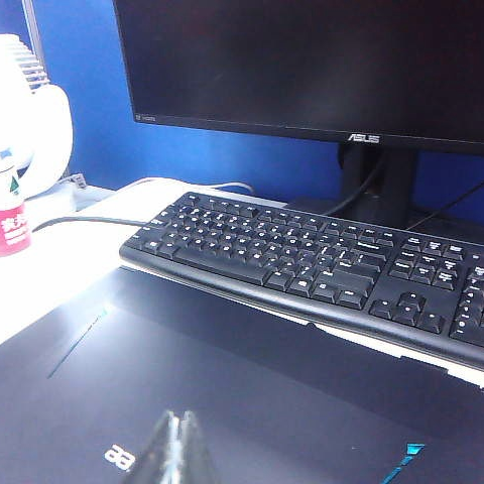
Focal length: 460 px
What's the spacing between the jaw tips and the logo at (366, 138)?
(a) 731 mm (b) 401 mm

(b)

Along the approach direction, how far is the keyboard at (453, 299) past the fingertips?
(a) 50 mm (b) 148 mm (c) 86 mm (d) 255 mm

(d)

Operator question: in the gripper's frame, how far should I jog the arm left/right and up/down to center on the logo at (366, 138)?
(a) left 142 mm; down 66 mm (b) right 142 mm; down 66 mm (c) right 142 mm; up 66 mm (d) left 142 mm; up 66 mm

(b)

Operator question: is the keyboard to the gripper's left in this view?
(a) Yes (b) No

(b)

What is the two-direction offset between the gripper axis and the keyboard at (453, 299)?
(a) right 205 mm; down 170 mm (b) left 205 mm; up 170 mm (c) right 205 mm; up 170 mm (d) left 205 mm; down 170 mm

(a)

